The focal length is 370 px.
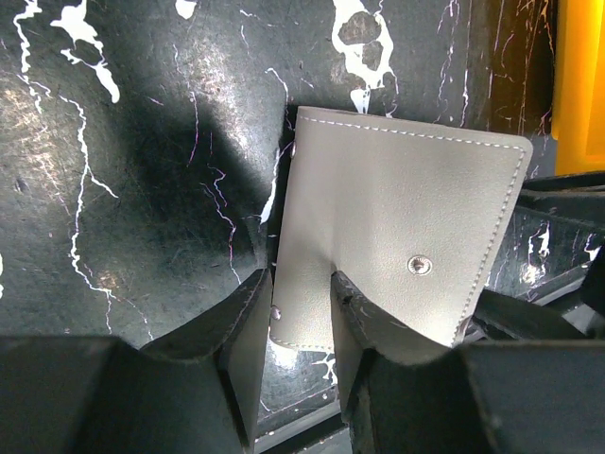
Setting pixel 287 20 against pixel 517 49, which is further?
pixel 517 49

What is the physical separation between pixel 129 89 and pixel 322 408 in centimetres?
21.4

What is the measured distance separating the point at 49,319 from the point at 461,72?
195mm

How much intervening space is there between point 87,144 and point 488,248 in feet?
0.47

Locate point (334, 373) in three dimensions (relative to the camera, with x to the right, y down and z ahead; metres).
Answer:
(0.017, 0.082, 0.211)

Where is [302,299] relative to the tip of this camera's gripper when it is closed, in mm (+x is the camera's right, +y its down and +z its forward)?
(1, 10, 6)

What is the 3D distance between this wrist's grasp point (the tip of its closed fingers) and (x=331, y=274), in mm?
14

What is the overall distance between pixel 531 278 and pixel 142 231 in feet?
0.82

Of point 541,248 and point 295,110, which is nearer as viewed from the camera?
point 295,110

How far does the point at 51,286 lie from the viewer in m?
0.13

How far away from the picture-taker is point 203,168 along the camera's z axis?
0.13 metres

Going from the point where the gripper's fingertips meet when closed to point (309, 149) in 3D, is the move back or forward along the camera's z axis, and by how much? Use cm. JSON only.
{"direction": "back", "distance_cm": 1.8}

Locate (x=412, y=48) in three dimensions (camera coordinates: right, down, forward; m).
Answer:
(0.044, -0.073, 0.147)

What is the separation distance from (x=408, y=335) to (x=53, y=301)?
12.5 cm

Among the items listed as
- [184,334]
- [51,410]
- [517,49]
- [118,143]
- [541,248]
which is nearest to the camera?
[51,410]

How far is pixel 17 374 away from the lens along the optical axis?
3.1cm

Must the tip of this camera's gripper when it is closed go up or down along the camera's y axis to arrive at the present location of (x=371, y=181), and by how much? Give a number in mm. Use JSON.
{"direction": "up", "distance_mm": 37}

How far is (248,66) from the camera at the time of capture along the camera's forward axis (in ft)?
0.41

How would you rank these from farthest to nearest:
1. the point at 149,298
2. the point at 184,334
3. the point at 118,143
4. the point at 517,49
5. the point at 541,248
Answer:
1. the point at 541,248
2. the point at 517,49
3. the point at 149,298
4. the point at 118,143
5. the point at 184,334

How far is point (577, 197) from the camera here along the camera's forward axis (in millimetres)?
127

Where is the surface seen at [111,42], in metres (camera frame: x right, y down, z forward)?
(-0.057, -0.056, 0.108)

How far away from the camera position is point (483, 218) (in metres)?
0.13

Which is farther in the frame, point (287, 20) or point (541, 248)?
point (541, 248)

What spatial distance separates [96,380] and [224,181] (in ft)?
0.37

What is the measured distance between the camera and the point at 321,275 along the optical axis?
15.0 centimetres

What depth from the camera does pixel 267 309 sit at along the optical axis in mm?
127

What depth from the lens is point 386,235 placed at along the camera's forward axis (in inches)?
5.48
